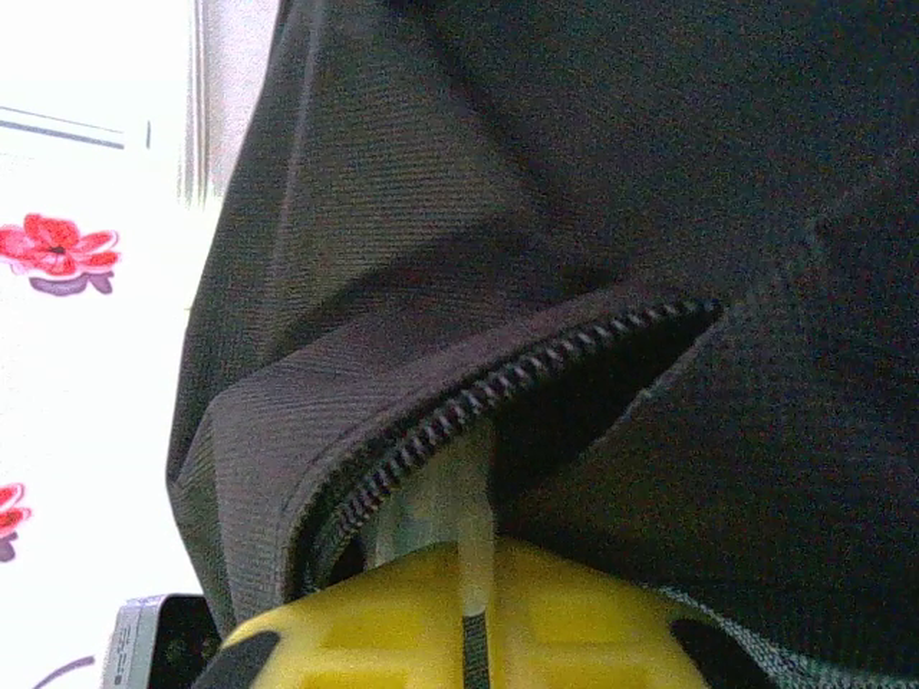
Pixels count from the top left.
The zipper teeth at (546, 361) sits 4 cm from the gripper's fingertips.
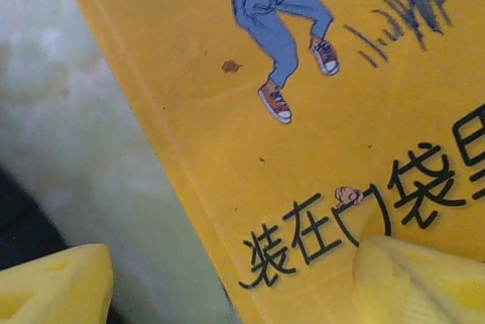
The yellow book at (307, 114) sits 4 cm from the gripper's fingertips.
